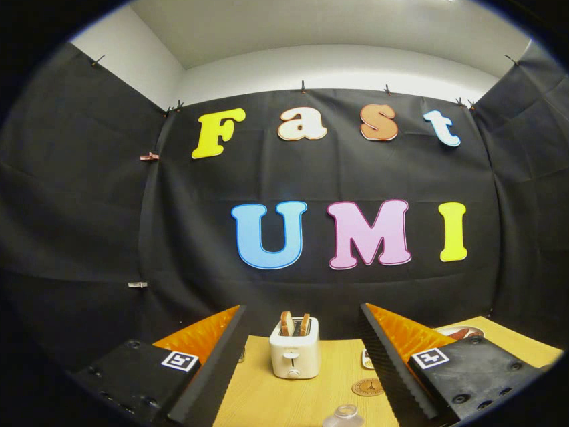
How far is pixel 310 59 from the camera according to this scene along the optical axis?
1211mm

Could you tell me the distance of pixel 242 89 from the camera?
1.16m

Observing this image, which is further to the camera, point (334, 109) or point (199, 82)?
point (199, 82)

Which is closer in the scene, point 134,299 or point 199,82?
point 134,299

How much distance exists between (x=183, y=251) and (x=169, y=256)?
0.08m

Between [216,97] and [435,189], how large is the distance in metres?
1.38

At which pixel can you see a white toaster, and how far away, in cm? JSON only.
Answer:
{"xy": [294, 357], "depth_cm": 40.8}

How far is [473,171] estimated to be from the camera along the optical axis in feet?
2.73

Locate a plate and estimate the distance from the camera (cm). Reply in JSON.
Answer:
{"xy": [461, 333], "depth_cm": 45.5}

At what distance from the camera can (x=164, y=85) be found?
3.844ft

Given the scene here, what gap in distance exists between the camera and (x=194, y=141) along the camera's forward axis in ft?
3.36

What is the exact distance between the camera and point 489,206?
2.554 feet

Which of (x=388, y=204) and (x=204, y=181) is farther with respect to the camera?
(x=204, y=181)

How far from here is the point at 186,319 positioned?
31.49 inches

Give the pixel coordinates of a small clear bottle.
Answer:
[342, 426]

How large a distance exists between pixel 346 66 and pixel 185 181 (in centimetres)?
134.8

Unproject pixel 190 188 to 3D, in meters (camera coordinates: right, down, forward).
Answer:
(-0.438, -0.132, 0.949)

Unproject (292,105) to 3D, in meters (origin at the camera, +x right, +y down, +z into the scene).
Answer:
(0.026, -0.663, 1.039)

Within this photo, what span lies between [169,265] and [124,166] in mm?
579

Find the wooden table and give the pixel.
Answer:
(274,403)

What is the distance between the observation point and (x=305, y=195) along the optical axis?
0.89 meters

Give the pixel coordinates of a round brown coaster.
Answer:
[368, 387]
